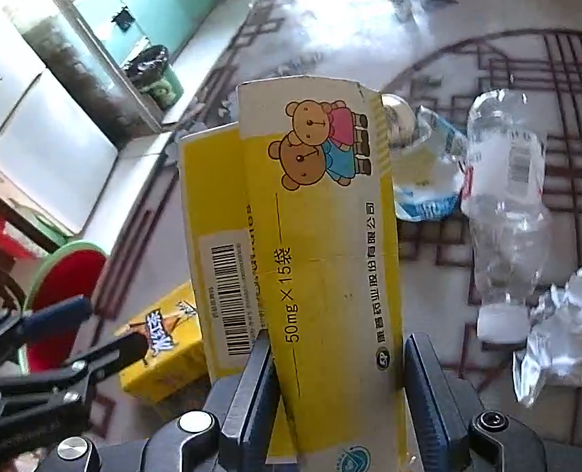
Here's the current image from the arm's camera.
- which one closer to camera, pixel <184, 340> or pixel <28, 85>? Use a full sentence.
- Of pixel <184, 340> and pixel <28, 85>, the shallower in depth is pixel <184, 340>.
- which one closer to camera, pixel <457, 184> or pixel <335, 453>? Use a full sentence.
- Of pixel <457, 184> and pixel <335, 453>, the shallower in depth is pixel <335, 453>.
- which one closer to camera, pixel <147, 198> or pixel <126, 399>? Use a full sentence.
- Of pixel <147, 198> and pixel <126, 399>, the shallower in depth is pixel <126, 399>.
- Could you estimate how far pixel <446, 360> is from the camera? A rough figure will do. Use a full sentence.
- The distance from the camera to pixel <446, 360> is 25 cm.
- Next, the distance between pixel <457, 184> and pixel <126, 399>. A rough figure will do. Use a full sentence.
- Going straight from pixel <457, 184> to pixel <126, 399> covers 32 cm.
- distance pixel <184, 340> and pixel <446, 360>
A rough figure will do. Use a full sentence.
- The Euclidean distance from pixel <184, 340> to pixel <446, 360> measures 18 cm.
